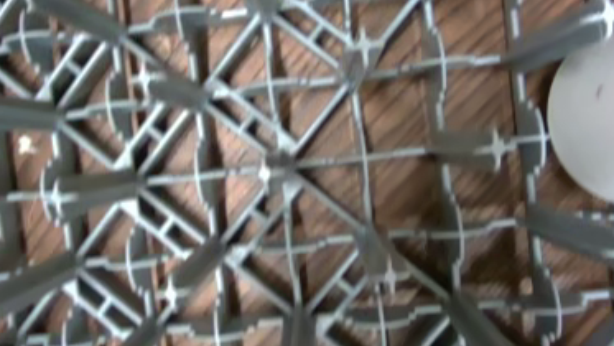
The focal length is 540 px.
The range from the camera to point 438,252 is two hundred fifty-seven millimetres.
The range from the camera to point 293,297 is two hundred sixty-one millimetres.
The range from the camera to point 339,213 is two hundred fifty-five millimetres.
The range from the camera to point 609,206 is two hundred fifty-one millimetres.
The range from the camera to point 162,78 is two hundred twenty-two millimetres.
The range from the camera to point 107,28 is two hundred forty-three millimetres.
